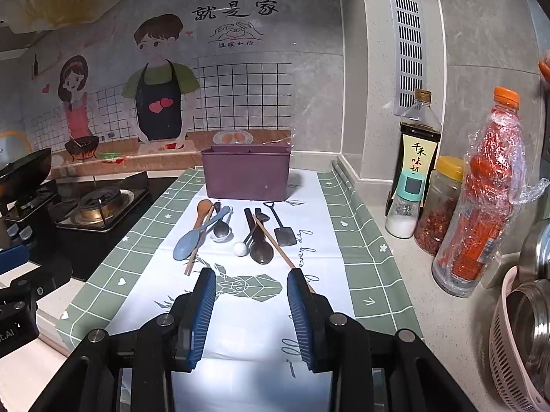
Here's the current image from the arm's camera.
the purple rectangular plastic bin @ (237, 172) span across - 7.1 inches.
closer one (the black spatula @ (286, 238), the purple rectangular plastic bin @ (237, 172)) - The black spatula.
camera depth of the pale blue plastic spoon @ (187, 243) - 14.4 inches.
